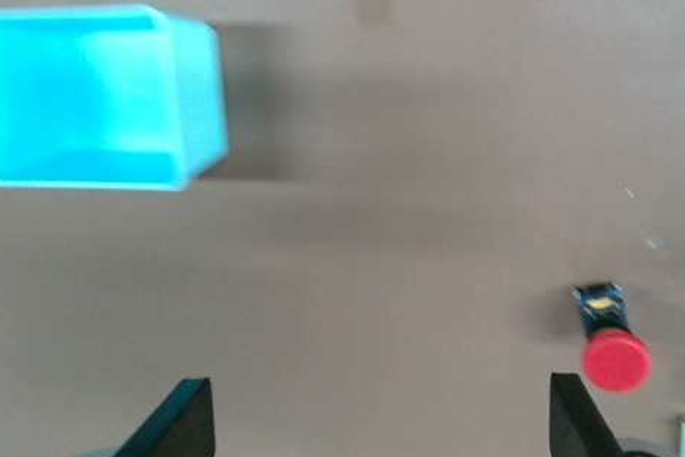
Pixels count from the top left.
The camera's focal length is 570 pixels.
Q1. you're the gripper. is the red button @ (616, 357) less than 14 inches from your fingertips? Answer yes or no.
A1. Yes

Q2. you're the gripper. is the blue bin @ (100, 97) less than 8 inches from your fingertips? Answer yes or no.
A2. No

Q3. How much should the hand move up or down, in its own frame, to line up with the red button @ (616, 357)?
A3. Down: 2.2 inches

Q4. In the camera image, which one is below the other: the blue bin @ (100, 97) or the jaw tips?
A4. The jaw tips

